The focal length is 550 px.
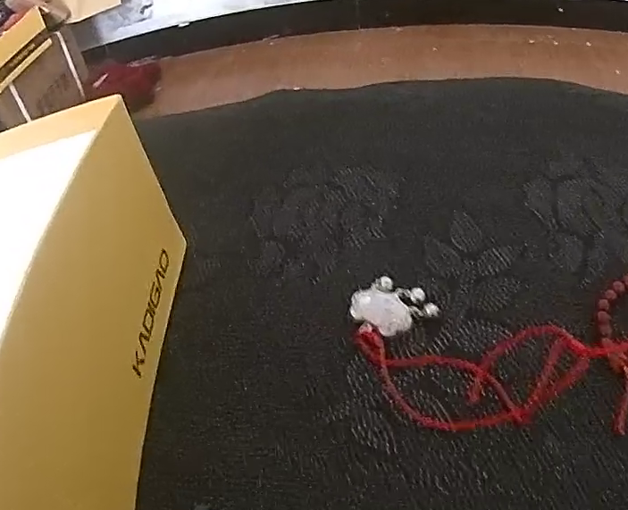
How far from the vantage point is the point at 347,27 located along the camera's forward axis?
1486mm

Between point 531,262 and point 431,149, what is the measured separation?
111mm

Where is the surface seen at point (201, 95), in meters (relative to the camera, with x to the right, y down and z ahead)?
(-0.308, -0.421, 1.392)

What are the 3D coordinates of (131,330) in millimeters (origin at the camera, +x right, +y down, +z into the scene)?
(-87, 32, 248)

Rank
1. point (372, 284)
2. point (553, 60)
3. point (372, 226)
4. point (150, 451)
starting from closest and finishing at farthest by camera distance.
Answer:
point (150, 451)
point (372, 284)
point (372, 226)
point (553, 60)

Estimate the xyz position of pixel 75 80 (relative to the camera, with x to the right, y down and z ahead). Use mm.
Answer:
(-686, -501, 1393)

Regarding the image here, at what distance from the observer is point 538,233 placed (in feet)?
0.930

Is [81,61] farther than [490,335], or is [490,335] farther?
[81,61]

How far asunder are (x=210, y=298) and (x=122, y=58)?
1575 millimetres

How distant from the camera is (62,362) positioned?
0.625ft

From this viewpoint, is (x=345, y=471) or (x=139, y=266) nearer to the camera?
(x=345, y=471)

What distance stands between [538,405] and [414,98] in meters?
0.255

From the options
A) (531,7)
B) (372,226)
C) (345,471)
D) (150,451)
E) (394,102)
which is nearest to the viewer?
(345,471)

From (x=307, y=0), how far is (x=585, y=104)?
1.264m

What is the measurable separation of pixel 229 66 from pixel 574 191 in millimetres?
1330

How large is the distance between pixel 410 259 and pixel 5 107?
1.247 metres

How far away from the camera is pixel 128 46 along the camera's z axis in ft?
5.194

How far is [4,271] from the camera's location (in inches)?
7.25

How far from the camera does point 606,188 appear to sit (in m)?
0.299

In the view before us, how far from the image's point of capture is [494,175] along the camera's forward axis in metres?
0.321

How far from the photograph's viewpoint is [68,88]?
1.371m

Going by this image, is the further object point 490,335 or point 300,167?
point 300,167

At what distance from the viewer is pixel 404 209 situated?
0.314 m
